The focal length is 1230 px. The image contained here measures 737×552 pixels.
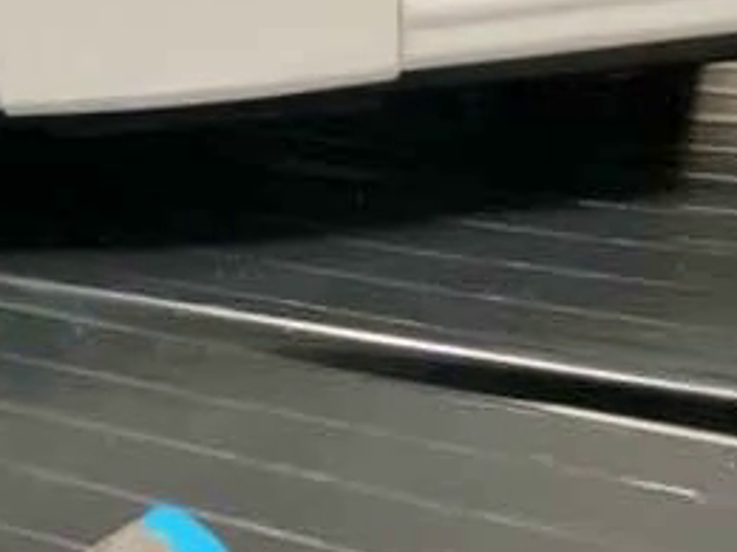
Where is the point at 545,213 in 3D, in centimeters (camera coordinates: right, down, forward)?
(4.0, -1.4, 29.5)

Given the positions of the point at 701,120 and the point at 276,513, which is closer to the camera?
the point at 276,513

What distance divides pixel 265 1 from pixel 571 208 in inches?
3.44

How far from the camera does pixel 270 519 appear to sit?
0.215 meters

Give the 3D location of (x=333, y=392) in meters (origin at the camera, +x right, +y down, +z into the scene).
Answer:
(-0.007, 0.023, 0.245)

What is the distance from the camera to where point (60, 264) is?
0.289 meters

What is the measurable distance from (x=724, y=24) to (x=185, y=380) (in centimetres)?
13.0

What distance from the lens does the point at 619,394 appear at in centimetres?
23.9

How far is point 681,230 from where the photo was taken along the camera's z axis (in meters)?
0.285

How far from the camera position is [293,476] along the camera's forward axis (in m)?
0.225

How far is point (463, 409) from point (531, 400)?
13 millimetres

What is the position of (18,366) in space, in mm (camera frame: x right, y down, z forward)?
(-75, 19, 257)

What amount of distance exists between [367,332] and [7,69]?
0.094 meters

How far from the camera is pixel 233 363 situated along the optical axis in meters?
0.254

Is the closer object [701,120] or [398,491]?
[398,491]

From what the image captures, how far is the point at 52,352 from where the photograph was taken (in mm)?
261

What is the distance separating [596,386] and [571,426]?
1.2cm

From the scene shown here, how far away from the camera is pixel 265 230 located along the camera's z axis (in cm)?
29.7

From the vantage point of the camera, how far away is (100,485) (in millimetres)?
224

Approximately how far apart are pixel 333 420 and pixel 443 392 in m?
0.022
